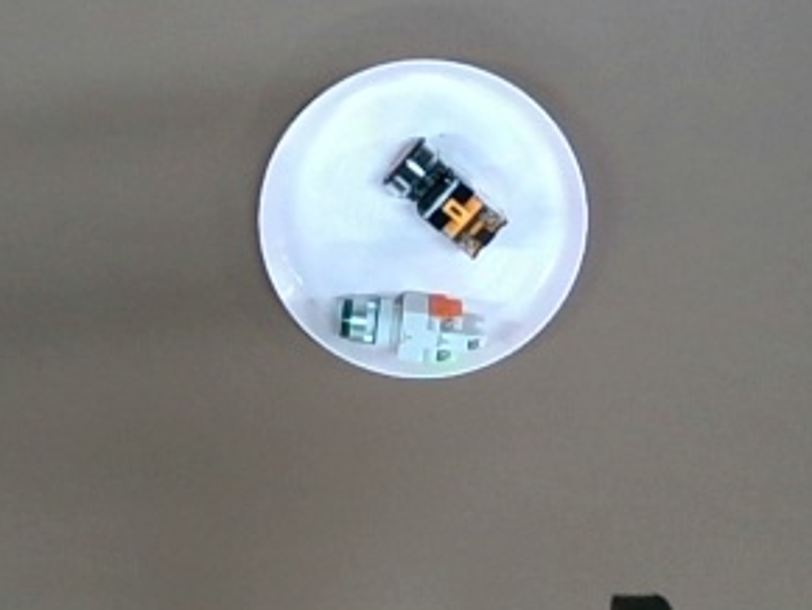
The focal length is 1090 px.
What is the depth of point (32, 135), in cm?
62.3
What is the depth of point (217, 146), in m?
0.621
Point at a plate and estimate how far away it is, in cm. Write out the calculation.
Location: (340, 236)
Edges: (259, 218), (586, 218)
Apparent size = 586 − 259 = 327 px
Actual size ≈ 18.5 cm
Depth = focal length × actual size / apparent size = 1090 × 18.5 / 327 = 61.7 cm
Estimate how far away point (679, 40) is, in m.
0.598
